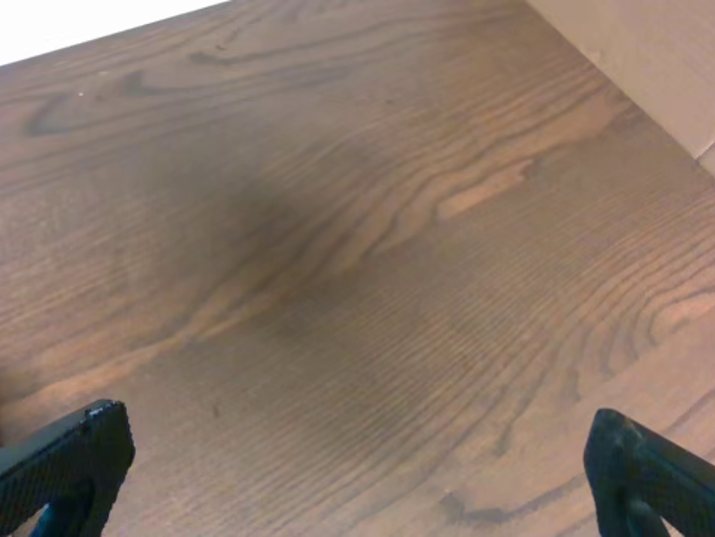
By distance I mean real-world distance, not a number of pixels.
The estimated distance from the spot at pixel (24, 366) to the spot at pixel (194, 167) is 205 millimetres.
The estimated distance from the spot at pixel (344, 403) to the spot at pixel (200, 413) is 102 millimetres.
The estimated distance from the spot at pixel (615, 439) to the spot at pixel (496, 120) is 451 millimetres.
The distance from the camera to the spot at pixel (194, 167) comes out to 430 millimetres.
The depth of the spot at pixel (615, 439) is 86 millimetres.
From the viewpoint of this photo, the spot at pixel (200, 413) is 337 millimetres away.
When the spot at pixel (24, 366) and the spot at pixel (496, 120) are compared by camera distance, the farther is the spot at pixel (496, 120).
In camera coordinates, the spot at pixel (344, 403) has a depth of 349 millimetres.
